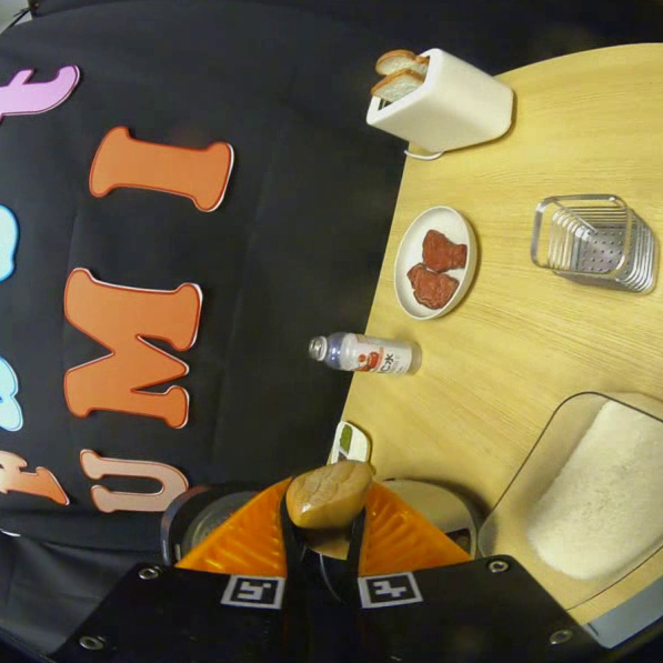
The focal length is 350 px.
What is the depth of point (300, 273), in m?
0.712
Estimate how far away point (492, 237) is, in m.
0.441
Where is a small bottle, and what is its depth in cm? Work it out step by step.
Pixel: (351, 351)
Opposite edges: (308, 347), (419, 359)
Size in the image = √((419 − 308)² + (359 − 347)²) = 112 px
Real size ≈ 17.6 cm
Distance = focal length × real size / size in the image = 350 × 17.6 / 112 = 55.0 cm
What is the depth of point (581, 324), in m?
0.296
